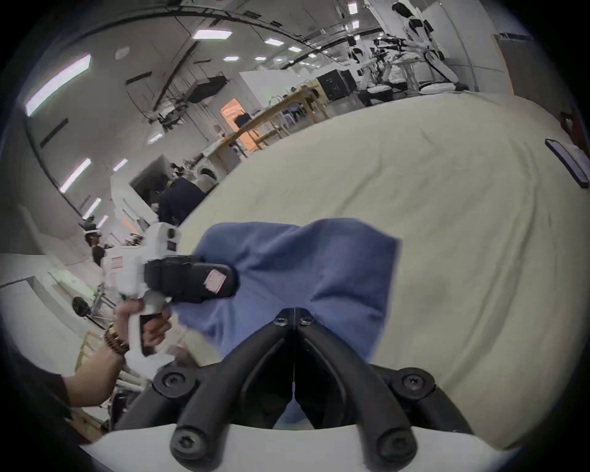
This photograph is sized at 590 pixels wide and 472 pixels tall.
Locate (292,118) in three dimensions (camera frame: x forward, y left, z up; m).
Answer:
(5.421, 0.107, 4.276)

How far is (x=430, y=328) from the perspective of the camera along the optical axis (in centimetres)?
9.4

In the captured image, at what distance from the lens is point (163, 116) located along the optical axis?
451.8 centimetres

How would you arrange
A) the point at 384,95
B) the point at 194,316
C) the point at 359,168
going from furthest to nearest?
the point at 384,95 → the point at 359,168 → the point at 194,316

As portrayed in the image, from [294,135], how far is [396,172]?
92.8cm

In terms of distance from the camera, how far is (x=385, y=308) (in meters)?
0.122

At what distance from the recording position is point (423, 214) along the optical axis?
164 millimetres

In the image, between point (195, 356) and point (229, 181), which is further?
point (229, 181)

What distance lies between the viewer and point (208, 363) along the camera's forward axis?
17.4 centimetres

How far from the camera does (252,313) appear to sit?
0.146 metres

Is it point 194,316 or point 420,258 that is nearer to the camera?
point 420,258

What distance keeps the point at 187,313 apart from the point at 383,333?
0.217 m

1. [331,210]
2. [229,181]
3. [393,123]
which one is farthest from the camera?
[229,181]

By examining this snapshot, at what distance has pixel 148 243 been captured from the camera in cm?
18.3

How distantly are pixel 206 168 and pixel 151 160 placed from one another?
5.348 metres

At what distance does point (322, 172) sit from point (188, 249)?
481 millimetres

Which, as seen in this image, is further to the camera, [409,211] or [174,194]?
[174,194]

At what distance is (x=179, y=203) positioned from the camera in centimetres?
126.6

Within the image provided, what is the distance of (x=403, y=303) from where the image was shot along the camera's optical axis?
4.73 inches

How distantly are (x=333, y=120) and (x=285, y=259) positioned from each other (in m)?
0.912

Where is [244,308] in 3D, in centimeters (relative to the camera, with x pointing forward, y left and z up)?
(15.2, 4.8, -6.9)

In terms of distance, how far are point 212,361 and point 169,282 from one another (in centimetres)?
11.7

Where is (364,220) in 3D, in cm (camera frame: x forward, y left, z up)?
(20.6, -8.7, 1.9)
